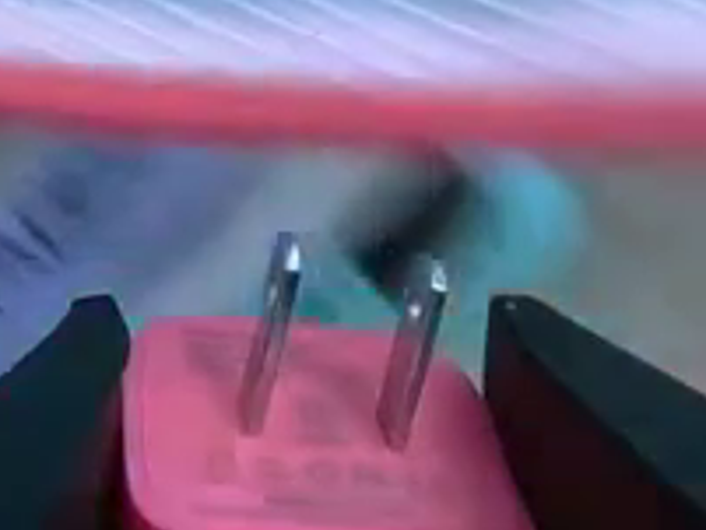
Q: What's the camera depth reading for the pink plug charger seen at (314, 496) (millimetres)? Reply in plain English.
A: 82 mm or so.
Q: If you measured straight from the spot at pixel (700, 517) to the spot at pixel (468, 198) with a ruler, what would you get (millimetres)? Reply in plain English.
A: I'd say 163 mm.
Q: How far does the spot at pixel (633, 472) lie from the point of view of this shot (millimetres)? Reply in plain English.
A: It's 77 mm away.
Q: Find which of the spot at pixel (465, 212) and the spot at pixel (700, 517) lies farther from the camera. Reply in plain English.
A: The spot at pixel (465, 212) is the farther one.
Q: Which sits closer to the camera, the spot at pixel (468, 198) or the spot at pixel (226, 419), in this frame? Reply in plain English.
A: The spot at pixel (226, 419) is closer to the camera.
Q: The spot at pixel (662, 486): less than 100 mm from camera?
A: yes
